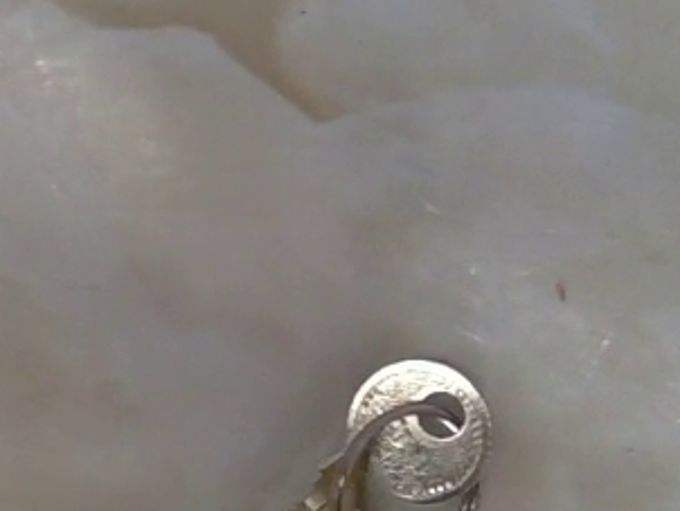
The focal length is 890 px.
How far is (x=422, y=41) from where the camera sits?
9.8 cm

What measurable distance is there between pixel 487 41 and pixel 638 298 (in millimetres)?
33

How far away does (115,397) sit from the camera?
101 mm

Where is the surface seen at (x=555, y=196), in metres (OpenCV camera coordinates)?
(0.023, -0.006, 0.101)

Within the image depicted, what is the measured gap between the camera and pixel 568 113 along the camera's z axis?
0.329 ft

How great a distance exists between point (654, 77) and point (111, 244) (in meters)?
0.062

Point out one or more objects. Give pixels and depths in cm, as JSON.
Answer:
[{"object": "key", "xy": [410, 437], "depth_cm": 10.4}]

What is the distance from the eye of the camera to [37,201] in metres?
0.098

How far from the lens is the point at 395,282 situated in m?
0.101

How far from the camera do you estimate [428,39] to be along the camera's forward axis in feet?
0.323

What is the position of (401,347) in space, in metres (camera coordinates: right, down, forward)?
(0.007, 0.011, 0.102)

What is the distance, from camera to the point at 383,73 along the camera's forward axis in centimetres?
9.8

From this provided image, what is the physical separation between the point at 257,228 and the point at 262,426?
2.3 centimetres

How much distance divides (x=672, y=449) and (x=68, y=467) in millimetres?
71

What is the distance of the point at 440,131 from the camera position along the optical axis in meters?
0.100
